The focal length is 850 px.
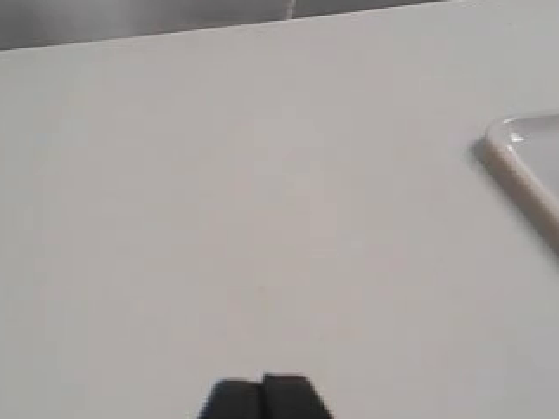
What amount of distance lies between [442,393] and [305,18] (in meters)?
0.40

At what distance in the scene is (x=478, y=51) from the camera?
59.6cm

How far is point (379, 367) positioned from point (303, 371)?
41 mm

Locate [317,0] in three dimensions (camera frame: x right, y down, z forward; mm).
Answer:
(31, -170, 707)

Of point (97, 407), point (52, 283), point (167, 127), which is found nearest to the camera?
point (97, 407)

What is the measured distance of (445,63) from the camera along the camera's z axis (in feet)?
1.91

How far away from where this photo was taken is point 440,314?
1.272 ft

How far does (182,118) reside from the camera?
0.55 metres

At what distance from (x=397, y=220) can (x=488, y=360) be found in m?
0.10

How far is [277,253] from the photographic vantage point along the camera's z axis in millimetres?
432

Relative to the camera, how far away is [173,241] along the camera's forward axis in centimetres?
44.7

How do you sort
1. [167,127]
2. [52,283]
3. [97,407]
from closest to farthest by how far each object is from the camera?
[97,407] < [52,283] < [167,127]

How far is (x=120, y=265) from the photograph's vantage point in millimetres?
436

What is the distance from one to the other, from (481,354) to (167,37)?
376 millimetres

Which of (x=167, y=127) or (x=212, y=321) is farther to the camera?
(x=167, y=127)

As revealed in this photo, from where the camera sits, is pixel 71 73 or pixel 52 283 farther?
pixel 71 73

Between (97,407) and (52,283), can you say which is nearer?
(97,407)

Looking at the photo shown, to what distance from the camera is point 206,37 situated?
2.099 feet

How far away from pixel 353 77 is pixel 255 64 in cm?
7.1

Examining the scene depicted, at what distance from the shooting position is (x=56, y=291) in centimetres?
42.6

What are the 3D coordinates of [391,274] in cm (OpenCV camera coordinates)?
(5.4, 3.2, 41.3)

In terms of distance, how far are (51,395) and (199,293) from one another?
0.09m

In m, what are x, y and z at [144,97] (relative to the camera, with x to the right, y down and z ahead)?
(-0.091, -0.075, 0.572)
